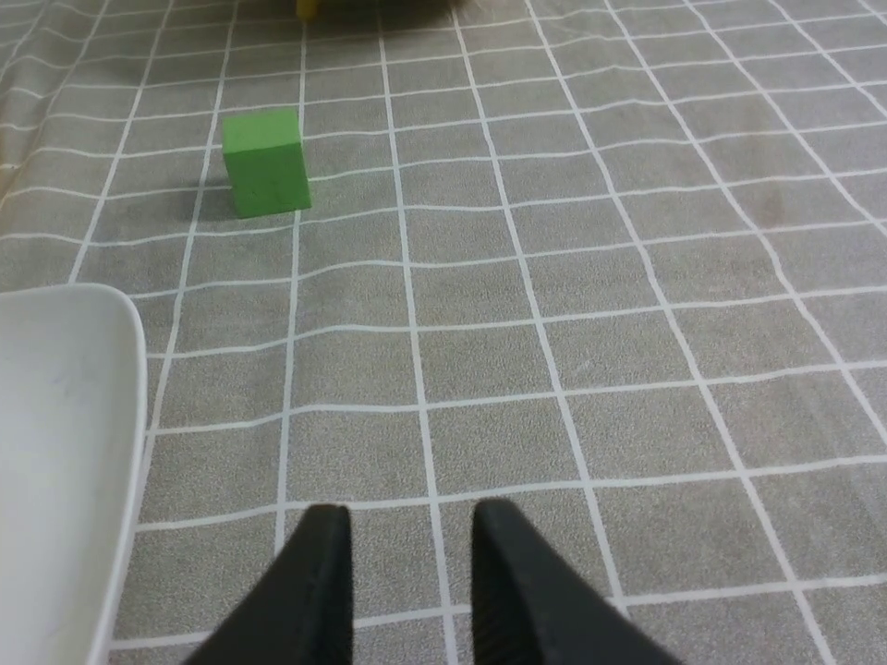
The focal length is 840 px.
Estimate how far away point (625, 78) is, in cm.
46.8
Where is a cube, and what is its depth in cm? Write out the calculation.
Pixel: (266, 163)
Edges: (256, 112), (273, 214)
Size in the image = sqrt((273 - 256)**2 + (214 - 112)**2) = 103 px
True size ~ 4.8 cm
Distance = focal length * true size / size in the image = 840 * 4.8 / 103 = 39.1 cm
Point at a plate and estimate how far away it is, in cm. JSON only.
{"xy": [71, 369], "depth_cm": 30.8}
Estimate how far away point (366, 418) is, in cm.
29.4
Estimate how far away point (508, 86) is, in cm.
47.2
